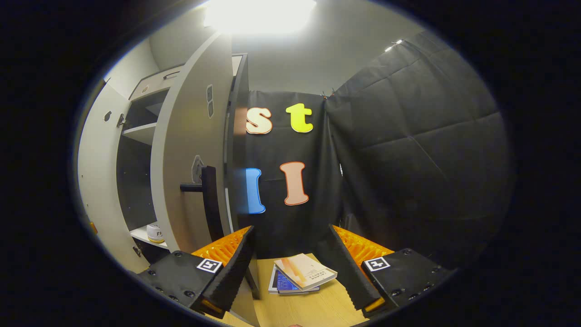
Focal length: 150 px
Quick check: how far is the spot at pixel (354, 259) from the spot at pixel (311, 98) in millimetres?
It comes to 1292 millimeters.
At what distance from the camera does the spot at pixel (258, 66) appear in millimetres?
Estimated at 1028 millimeters.
In terms of distance to the camera, which is greater: the spot at pixel (396, 161) or the spot at pixel (327, 88)?
My answer is the spot at pixel (327, 88).
For this image, determine the depth of the spot at pixel (299, 185). Measure in millimetres.
About 984 millimeters.
Looking at this photo, what's the depth of the spot at pixel (354, 259) in millimetres?
Roughly 77 millimeters.
How far away from the viewer does the spot at pixel (321, 159) sit in millimetres?
I'd say 1053 millimeters.
Looking at this photo, what's the depth of the spot at pixel (311, 98) in millimetres?
Looks like 1122 millimeters.
